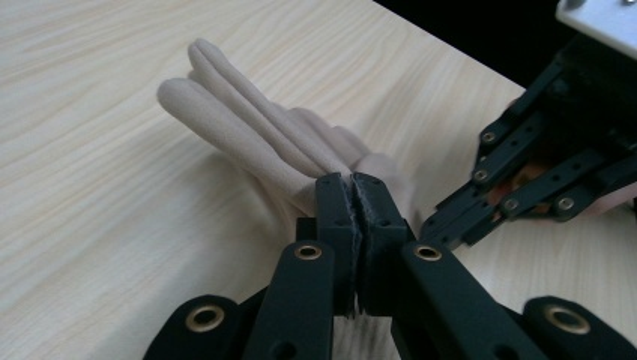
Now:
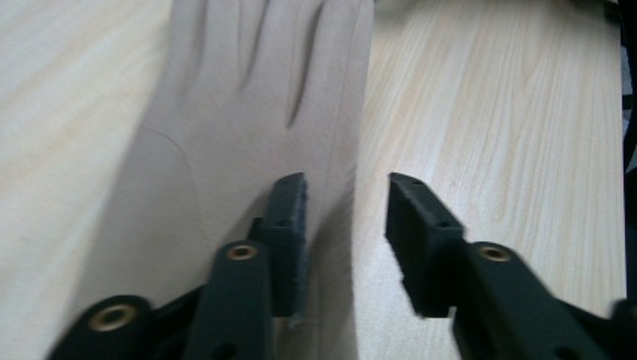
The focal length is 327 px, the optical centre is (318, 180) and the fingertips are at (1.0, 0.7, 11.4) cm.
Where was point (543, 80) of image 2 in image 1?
[571, 257]
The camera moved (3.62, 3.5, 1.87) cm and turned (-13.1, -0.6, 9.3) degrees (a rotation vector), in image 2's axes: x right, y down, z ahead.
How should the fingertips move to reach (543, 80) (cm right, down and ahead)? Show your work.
Match in image 1: (571, 257)
Lens distortion: small
Corrected for the turn = (571, 257) rotated by (13.1, 0.6, -9.3) degrees = (576, 140)
Shift in y = 140 - 80 = 60 px
Pixels from centre = 140 - 180 = -40 px
Depth = (focal length · move down - pixels from centre · move ahead) / shift = (327 · 3.5 - (-40) · 1.87) / 60 = (1144.5 - (-74.8)) / 60 = 1219.3 / 60 = 20.3 cm
Right of the camera ≈ 14.1 cm
Down from the camera ≈ -6.3 cm
From the fingertips = (right, down, depth) - fingertips = (14.1, -6.3, 20.3) - (1.0, 0.7, 11.4) = (13.1, -7.0, 8.9) cm
Would closing now pinch that exact spot? no
